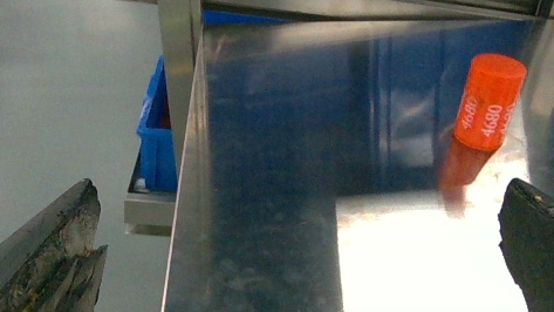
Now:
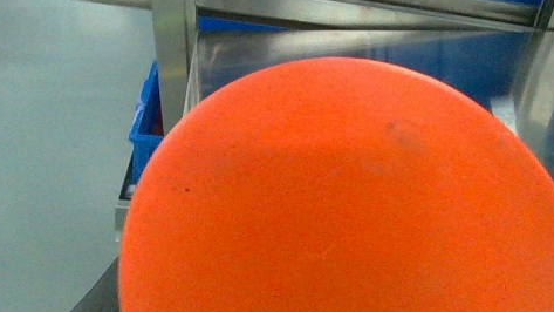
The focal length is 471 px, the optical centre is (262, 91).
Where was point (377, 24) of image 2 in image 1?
[380, 14]
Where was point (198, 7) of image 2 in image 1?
[203, 1]
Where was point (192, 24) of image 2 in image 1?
[197, 17]
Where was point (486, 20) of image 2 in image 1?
[488, 9]
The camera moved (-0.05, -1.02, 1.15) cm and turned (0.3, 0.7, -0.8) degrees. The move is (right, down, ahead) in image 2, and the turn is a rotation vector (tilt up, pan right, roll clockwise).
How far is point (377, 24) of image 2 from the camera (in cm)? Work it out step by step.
Same point in image 1: (380, 14)
Lens distortion: small
Without the rotation = (380, 14) rotated by (-0.3, -0.7, 0.8) degrees = (375, 18)
Disparity in y = 18 - 24 = -6 px, too small to triangulate
Depth by eye ≈ 75.2 cm
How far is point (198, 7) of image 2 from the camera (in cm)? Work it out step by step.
Same point in image 1: (203, 1)
Lens distortion: small
Without the rotation = (203, 1) rotated by (-0.3, -0.7, 0.8) degrees = (198, 3)
Disparity in y = 3 - 7 = -4 px, too small to triangulate
Depth by eye ≈ 72.4 cm
